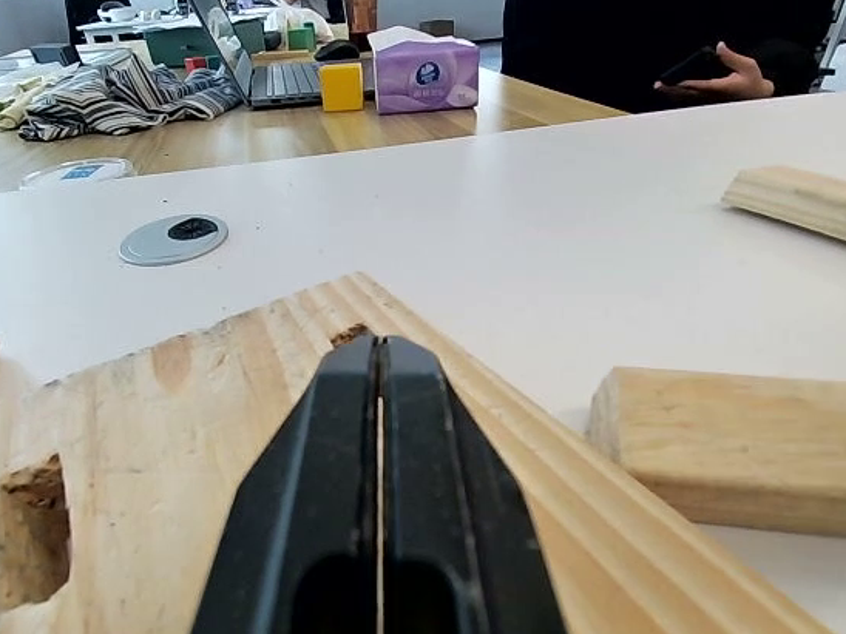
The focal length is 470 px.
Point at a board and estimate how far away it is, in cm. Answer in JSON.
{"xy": [743, 451], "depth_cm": 11.3}
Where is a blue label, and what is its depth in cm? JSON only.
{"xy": [91, 168], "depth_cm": 41.2}
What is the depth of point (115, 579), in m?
0.092
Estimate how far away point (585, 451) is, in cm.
11.2
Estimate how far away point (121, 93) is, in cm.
57.4
